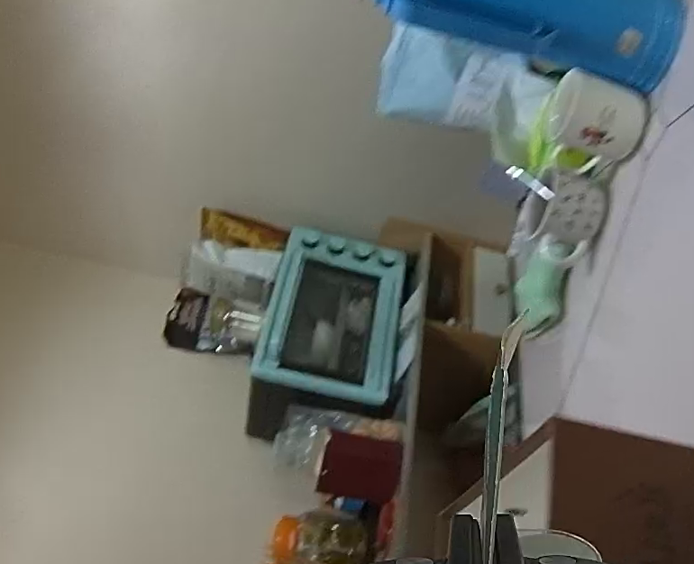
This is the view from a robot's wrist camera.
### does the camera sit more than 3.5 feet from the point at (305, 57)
yes

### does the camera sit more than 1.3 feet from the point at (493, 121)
yes

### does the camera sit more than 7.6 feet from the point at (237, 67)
no

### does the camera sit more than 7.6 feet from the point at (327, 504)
no

